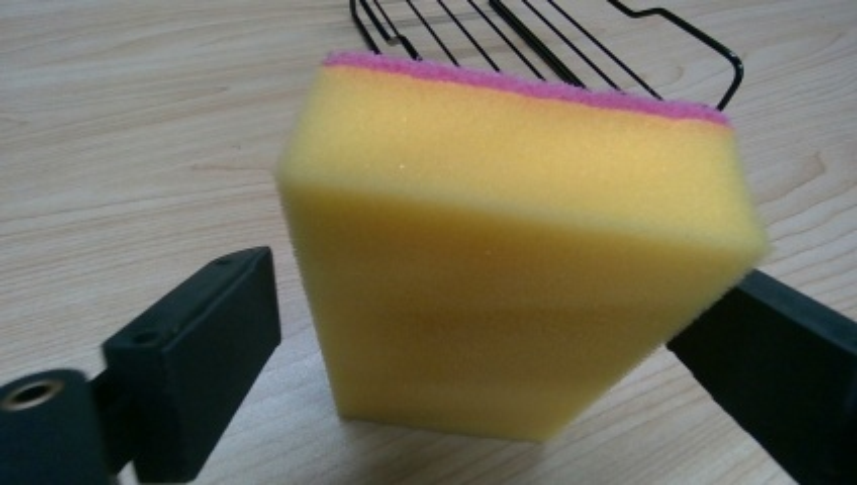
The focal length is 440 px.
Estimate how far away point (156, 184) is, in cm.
19.5
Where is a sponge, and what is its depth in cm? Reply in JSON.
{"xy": [524, 227], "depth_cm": 6.1}
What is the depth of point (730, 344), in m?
0.078
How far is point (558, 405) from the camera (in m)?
0.113
